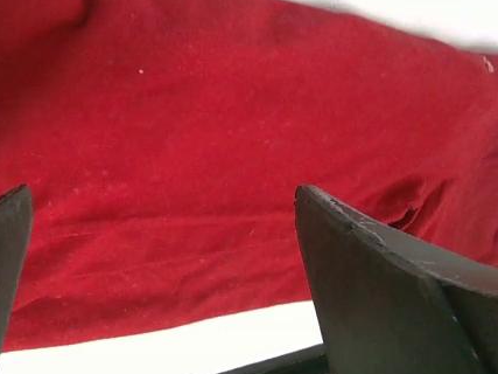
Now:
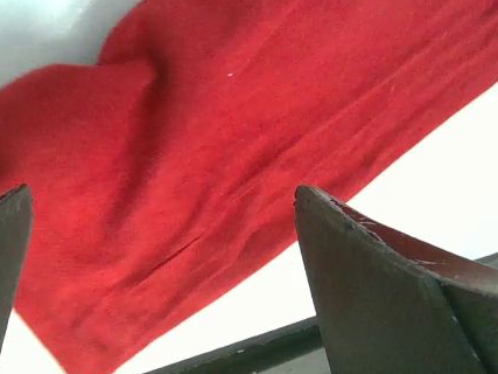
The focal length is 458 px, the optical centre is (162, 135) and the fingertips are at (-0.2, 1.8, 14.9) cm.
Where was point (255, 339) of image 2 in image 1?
[253, 368]
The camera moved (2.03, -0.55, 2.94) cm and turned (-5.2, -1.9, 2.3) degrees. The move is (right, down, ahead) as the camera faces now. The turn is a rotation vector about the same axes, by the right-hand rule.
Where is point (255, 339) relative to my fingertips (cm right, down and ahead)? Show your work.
In image 1: (253, 368)
Lens distortion: small
Without the rotation = (253, 368) rotated by (5.2, 1.9, -2.3) degrees = (273, 315)
Parallax in y = 315 - 339 = -24 px
Pixels from centre = 315 - 135 = 180 px
Depth = (focal length × move down - pixels from centre × move ahead) / parallax = (458 × (-0.55) - 180 × 2.94) / (-24) = (-251.9 - 529.2) / (-24) = -781.1 / (-24) = 32.5 cm
Right of the camera ≈ 6.7 cm
Down from the camera ≈ 14.7 cm
Offset = (right, down, depth) - fingertips = (6.7, 14.7, 32.5) - (-0.2, 1.8, 14.9) = (6.9, 12.9, 17.6) cm
Between the fingers? no
